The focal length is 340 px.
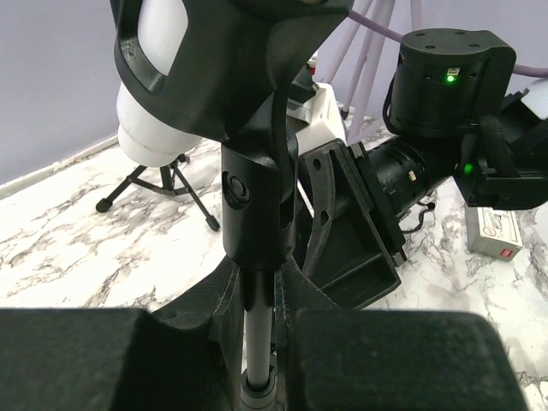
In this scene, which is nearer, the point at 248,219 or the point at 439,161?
the point at 248,219

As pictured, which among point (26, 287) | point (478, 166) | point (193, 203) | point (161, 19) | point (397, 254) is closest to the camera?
point (161, 19)

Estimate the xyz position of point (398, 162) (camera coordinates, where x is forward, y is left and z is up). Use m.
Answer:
(0.243, -0.088, 0.034)

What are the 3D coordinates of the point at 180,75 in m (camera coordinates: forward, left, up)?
(0.074, 0.021, 0.030)

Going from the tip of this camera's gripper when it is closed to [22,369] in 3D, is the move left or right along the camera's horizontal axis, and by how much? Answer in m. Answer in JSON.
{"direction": "left", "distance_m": 0.017}

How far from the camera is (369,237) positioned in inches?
8.24

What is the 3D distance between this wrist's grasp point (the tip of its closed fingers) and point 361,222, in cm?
8.5

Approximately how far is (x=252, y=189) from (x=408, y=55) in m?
0.182

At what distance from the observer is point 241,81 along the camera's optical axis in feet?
0.242

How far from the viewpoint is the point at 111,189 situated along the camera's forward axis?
0.509 metres

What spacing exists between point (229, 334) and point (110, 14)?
2.037 ft

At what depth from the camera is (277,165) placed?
8.8 centimetres

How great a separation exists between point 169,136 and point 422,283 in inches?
16.12

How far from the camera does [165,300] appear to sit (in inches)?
14.99

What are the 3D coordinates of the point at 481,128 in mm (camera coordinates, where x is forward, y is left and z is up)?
(234, -144, 57)

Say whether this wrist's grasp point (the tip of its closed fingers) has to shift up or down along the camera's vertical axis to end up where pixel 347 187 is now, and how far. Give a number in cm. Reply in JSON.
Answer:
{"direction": "up", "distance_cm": 3.3}

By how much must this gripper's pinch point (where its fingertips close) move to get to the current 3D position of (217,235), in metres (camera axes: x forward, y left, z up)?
(0.307, 0.074, -0.017)

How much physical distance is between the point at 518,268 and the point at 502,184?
11.35 inches

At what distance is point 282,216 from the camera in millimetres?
99

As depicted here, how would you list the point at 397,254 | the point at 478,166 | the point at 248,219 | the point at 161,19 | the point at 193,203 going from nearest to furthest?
the point at 161,19
the point at 248,219
the point at 397,254
the point at 478,166
the point at 193,203

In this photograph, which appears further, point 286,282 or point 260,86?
point 286,282

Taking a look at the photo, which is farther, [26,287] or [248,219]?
[26,287]

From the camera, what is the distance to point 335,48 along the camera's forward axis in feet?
2.409

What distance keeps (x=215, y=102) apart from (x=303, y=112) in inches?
6.10

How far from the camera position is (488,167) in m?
0.242

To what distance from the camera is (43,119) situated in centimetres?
51.4

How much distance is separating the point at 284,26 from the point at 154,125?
4.5cm
